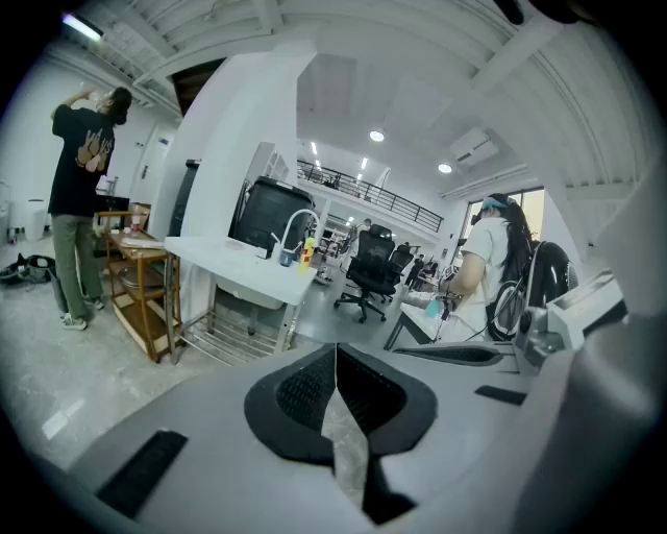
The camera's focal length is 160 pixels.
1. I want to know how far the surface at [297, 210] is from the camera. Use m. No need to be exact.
1.3 metres.
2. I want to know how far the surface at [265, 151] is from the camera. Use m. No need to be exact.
2.1 metres.
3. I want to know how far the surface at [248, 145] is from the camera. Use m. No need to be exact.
0.8 metres.
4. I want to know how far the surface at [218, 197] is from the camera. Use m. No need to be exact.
0.8 metres.
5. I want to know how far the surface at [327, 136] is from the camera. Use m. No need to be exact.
4.6 metres.
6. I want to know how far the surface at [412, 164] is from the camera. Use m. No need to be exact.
5.1 metres.
